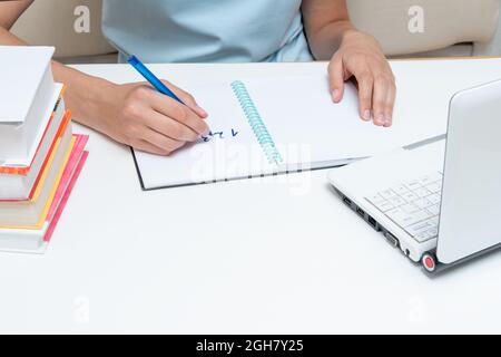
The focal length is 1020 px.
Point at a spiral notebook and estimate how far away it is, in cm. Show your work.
Position in the image: (275, 132)
Edge pixels: (133, 152), (444, 118)
Span in pixels = √((444 − 133)² + (152 − 118)²) = 313 px
Real span ≈ 38.5 cm
Depth = focal length × real span / span in pixels = 1020 × 38.5 / 313 = 125.5 cm
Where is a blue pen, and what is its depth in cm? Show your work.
Position in the image: (153, 78)
Edge pixels: (129, 58), (184, 103)
Span in pixels = √((184 − 129)² + (103 − 58)²) = 71 px
Real span ≈ 8.4 cm
Depth = focal length × real span / span in pixels = 1020 × 8.4 / 71 = 120.7 cm
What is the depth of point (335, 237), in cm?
111.2
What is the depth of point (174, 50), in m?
1.553
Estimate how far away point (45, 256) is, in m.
1.092
